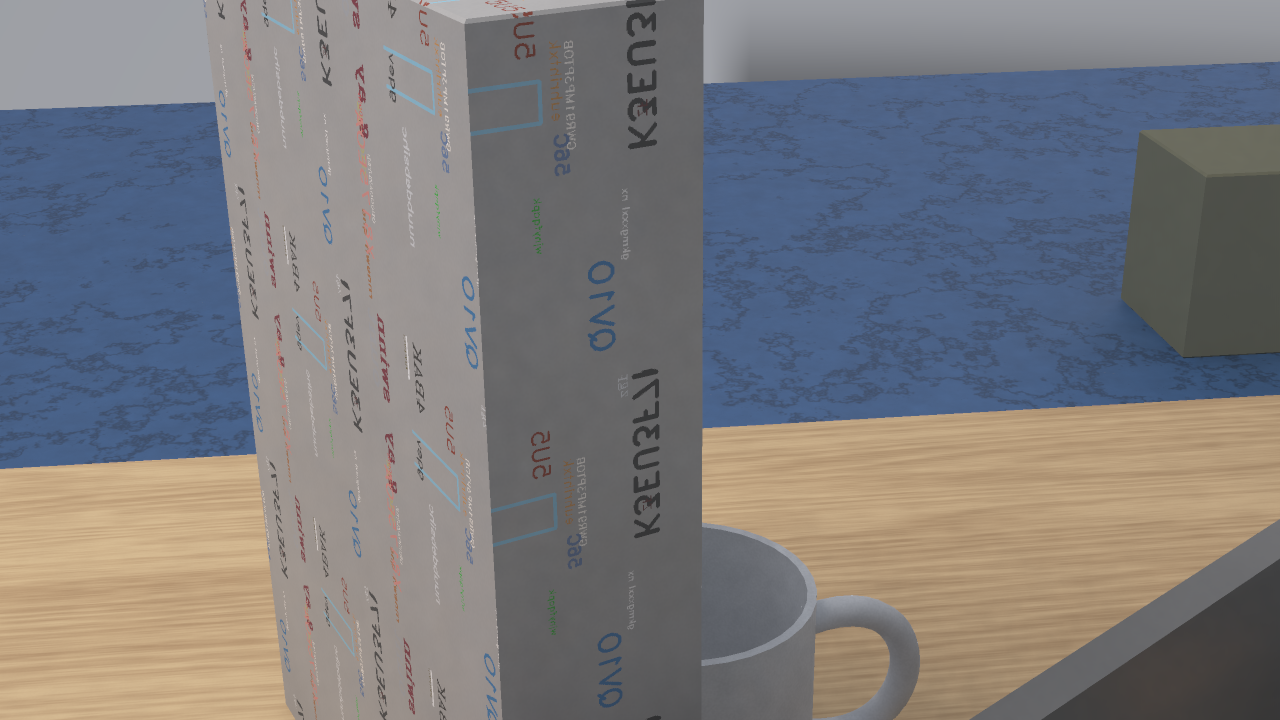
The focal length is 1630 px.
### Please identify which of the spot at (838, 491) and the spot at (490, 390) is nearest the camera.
The spot at (490, 390).

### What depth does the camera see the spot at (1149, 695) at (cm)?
41.0 centimetres.

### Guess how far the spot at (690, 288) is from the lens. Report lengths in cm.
36.4 centimetres.

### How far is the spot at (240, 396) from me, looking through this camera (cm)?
276.0 centimetres.

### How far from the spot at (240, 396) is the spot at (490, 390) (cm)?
249.7 centimetres.

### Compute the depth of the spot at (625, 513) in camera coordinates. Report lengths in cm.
37.7 centimetres.

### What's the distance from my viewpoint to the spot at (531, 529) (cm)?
36.6 centimetres.

